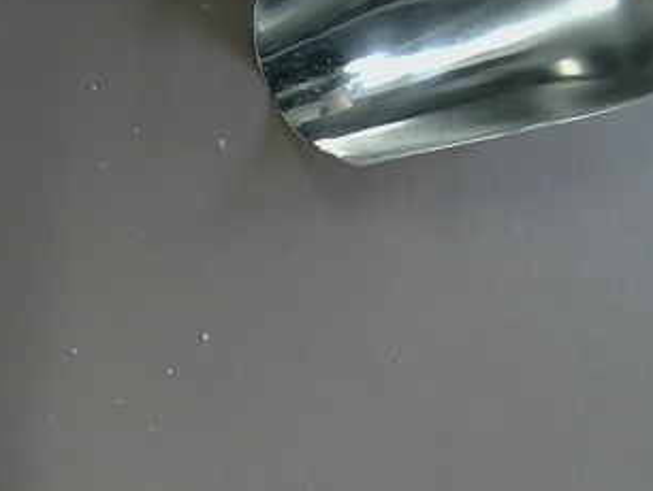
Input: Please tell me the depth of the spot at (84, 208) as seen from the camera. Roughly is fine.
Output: 0.32 m
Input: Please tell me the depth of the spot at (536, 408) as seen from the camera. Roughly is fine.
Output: 0.34 m
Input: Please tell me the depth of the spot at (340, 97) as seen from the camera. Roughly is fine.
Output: 0.31 m
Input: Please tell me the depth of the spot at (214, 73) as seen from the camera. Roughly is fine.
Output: 0.32 m
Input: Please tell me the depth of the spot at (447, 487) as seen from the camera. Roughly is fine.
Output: 0.34 m
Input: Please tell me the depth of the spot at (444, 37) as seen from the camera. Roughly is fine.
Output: 0.31 m
